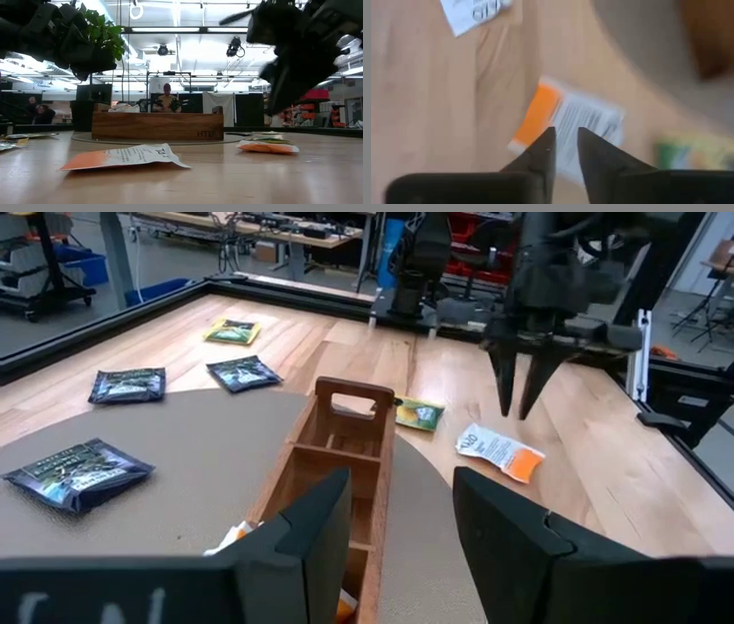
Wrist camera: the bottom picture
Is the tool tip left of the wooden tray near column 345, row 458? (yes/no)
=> No.
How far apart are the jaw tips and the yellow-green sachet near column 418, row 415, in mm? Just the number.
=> 311
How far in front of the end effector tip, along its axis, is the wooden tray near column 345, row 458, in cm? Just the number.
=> 14.4
